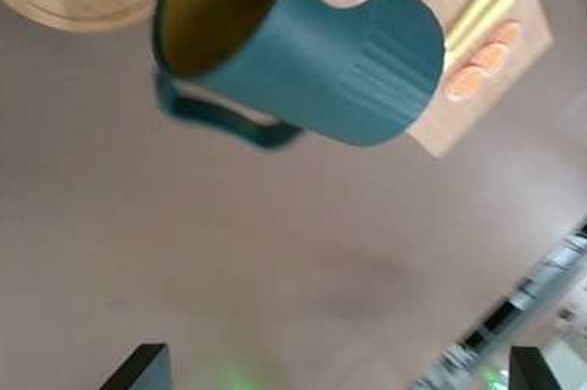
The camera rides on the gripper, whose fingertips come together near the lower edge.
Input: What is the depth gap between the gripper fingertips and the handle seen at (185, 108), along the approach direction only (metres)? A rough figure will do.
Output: approximately 0.06 metres
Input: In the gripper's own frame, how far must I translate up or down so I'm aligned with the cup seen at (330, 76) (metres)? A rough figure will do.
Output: up: 0.09 metres
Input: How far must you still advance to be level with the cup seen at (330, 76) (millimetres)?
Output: approximately 30 millimetres
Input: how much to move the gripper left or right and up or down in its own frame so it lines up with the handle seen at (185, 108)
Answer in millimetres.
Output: left: 62 millimetres, up: 78 millimetres
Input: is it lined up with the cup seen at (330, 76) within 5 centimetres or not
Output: no
